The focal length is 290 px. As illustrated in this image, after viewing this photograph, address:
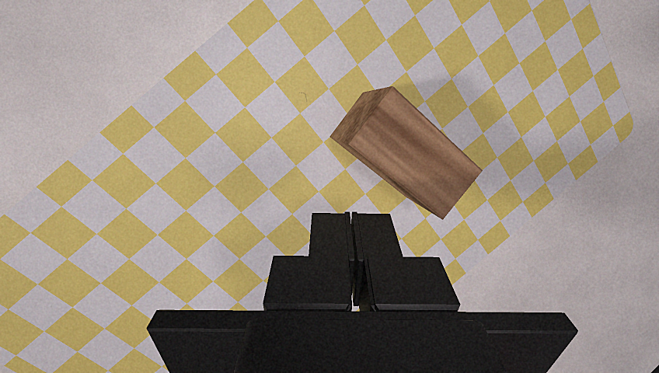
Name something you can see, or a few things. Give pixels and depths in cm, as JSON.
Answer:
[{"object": "block", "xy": [406, 150], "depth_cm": 13.8}]

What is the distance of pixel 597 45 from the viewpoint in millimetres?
196

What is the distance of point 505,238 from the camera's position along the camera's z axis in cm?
22.1

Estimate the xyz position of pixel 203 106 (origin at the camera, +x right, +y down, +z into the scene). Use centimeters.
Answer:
(-6.8, -4.4, 15.7)

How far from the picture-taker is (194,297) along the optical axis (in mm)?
183

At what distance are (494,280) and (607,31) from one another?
19.2cm

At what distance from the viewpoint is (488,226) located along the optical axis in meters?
0.21

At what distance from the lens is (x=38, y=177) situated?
15.2 cm

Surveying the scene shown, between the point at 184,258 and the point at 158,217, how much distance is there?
2.9 cm

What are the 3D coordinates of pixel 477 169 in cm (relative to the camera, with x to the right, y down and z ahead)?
(7.5, -0.9, 14.8)

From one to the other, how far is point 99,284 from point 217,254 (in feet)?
0.22

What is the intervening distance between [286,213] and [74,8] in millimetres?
145

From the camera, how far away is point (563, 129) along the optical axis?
0.21 metres

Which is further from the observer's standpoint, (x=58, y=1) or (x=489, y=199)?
(x=489, y=199)

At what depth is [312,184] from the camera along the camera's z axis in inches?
7.09

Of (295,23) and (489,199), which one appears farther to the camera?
(489,199)

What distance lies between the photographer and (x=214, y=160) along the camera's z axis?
16.5 cm

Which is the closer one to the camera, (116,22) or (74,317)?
(116,22)
